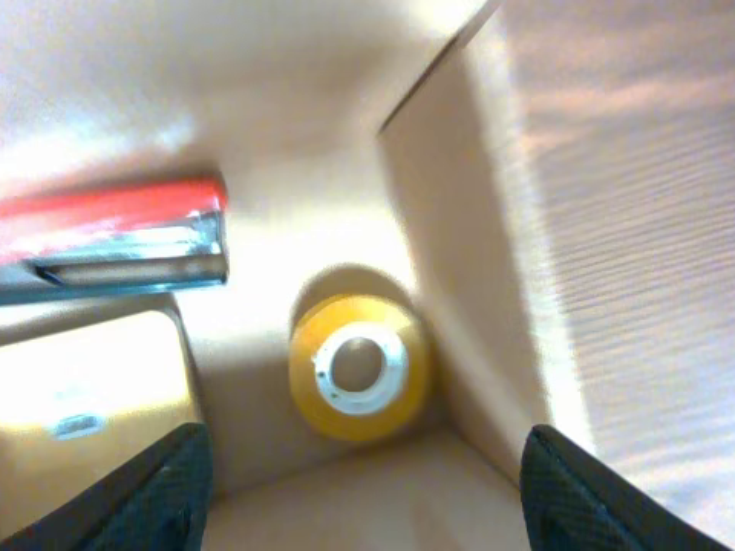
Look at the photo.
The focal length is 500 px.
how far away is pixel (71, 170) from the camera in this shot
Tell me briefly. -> Roughly 14.8 cm from the viewpoint.
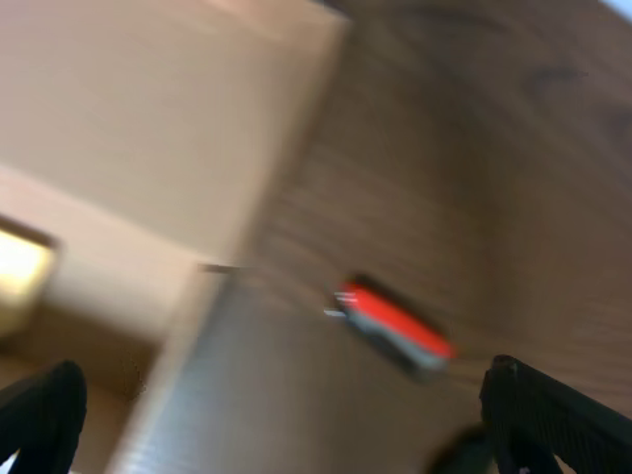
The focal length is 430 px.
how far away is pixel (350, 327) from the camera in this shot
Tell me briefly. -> Roughly 35.5 cm from the viewpoint.
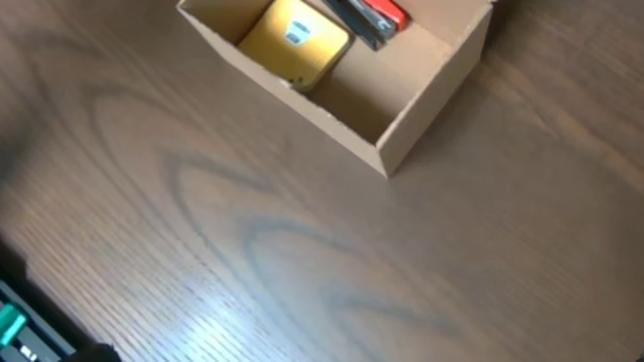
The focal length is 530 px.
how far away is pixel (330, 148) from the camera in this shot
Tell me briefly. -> Roughly 46.6 cm from the viewpoint.
